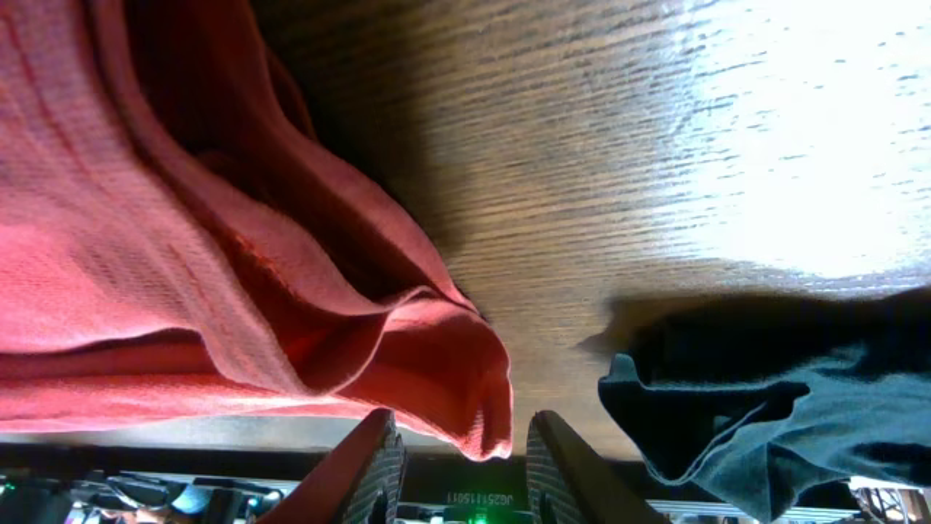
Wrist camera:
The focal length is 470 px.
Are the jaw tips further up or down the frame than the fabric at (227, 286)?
Down.

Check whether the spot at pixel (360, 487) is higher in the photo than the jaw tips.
No.

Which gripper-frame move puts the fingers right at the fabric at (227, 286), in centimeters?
Left 2.8 centimetres, up 4.5 centimetres and back 2.2 centimetres.

